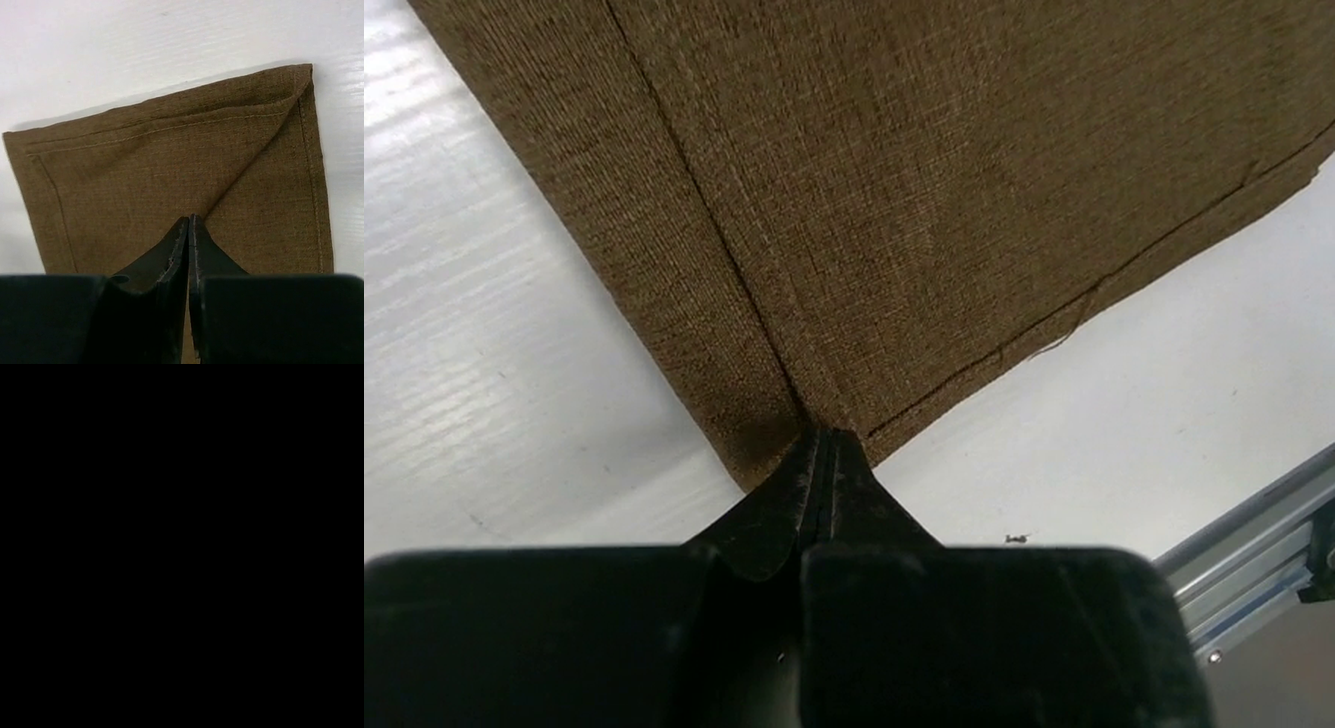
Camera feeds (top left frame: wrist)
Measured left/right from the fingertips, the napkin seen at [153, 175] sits 0.028 m left.
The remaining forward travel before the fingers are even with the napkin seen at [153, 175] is 0.064 m.
